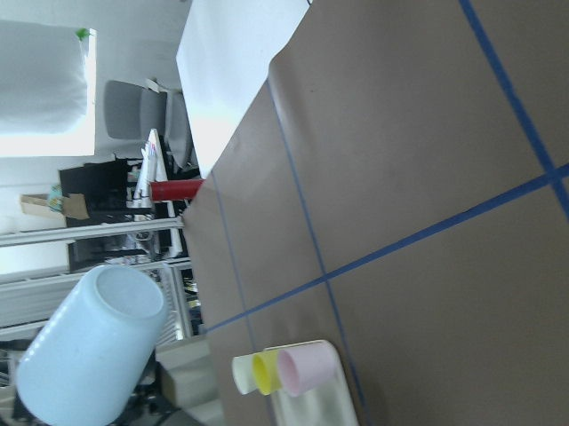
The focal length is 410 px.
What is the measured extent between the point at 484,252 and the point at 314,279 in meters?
0.403

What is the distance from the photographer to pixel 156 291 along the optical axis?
52.2 cm

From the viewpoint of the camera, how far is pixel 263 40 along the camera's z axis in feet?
3.343

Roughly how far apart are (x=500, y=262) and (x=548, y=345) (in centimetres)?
8.9

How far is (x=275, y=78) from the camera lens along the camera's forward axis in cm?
83.4

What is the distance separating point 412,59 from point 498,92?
0.127 m

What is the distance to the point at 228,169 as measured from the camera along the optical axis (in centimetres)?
118.1

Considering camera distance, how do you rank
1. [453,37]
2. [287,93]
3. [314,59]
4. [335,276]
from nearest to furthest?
[453,37] → [314,59] → [335,276] → [287,93]

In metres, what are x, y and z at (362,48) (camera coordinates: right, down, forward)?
(0.108, -0.230, 0.578)

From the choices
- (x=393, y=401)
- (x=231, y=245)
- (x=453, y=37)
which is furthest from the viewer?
(x=231, y=245)

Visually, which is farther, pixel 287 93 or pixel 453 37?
pixel 287 93

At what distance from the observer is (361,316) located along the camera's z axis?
68.0 cm

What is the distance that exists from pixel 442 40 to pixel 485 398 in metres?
0.412

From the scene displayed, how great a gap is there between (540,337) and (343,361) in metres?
0.394

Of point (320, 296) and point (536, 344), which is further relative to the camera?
point (320, 296)

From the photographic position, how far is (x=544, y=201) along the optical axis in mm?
381

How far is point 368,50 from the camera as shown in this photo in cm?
56.7

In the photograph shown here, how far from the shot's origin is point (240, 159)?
1084 mm

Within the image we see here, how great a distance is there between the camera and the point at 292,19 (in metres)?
0.871

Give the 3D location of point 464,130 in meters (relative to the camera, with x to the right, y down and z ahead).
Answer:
(0.195, -0.088, 0.447)

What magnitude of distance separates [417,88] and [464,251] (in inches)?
8.00

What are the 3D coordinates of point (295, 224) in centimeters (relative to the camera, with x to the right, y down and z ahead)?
(2.1, 2.6, 84.7)

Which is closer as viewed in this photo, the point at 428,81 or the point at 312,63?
the point at 428,81
